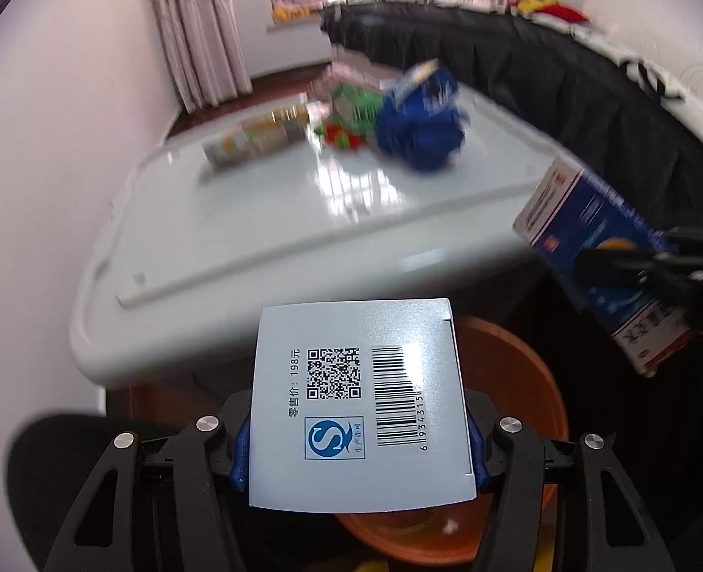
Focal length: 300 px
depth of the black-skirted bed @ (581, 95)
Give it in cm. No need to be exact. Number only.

27

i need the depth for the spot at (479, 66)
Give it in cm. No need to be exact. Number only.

43

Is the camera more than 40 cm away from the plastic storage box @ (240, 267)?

No.

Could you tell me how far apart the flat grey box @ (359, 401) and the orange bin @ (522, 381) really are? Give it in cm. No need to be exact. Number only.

26

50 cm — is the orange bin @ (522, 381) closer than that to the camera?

Yes.

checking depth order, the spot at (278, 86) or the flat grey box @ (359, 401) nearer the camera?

flat grey box @ (359, 401)

